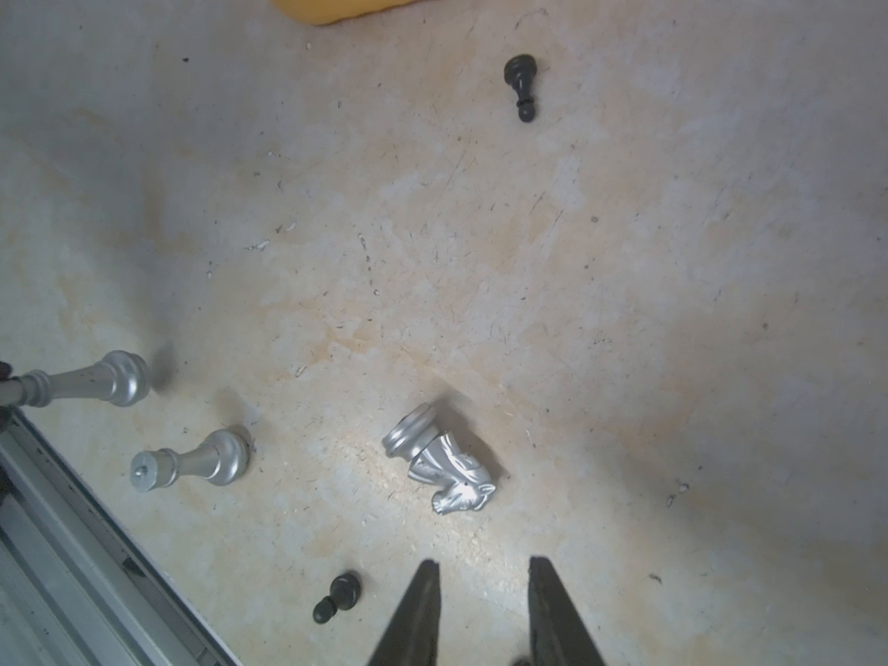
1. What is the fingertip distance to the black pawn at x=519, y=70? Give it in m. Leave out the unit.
0.186
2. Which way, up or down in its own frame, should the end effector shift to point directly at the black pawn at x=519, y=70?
up
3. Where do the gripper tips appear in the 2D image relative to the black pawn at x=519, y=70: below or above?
below
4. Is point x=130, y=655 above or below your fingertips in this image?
below
